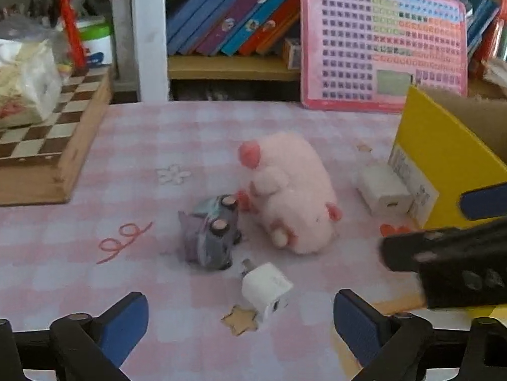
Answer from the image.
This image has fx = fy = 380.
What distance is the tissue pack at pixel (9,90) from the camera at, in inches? 12.9 in
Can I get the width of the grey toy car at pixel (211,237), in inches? 1.9 in
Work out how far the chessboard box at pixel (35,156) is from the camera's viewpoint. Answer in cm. 33.2 cm
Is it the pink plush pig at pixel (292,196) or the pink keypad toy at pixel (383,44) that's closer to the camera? the pink plush pig
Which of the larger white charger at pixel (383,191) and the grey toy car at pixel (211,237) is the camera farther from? the larger white charger
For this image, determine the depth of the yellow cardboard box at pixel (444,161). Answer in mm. 308 mm
